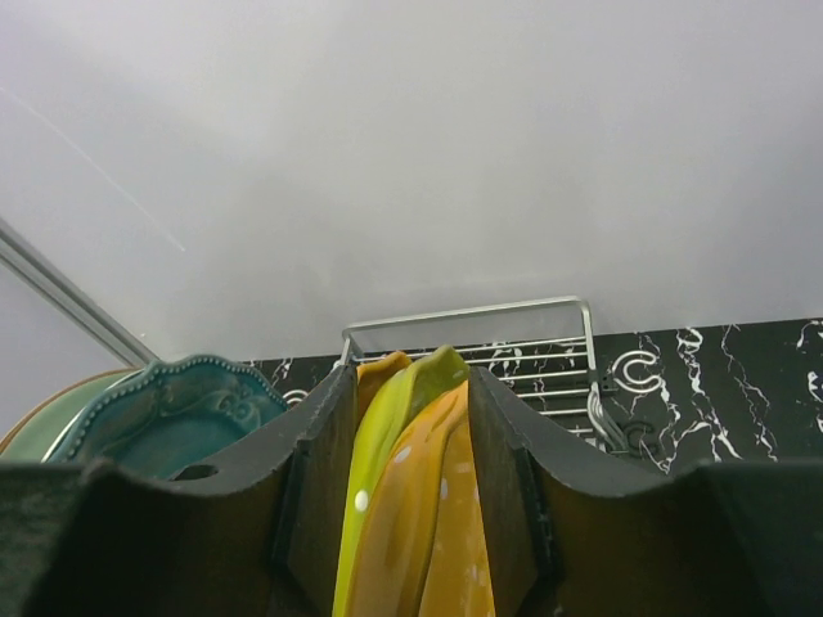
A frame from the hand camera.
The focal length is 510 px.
From the fingertips, how far forward (along the gripper axis) is the teal plate at <170, 417>, in centimeters? Answer in a sentence.
It's 5.8 centimetres.

How should I move, left or right, to get my gripper in line with the teal plate at <170, 417>? Tell me briefly.
The teal plate at <170, 417>? left.

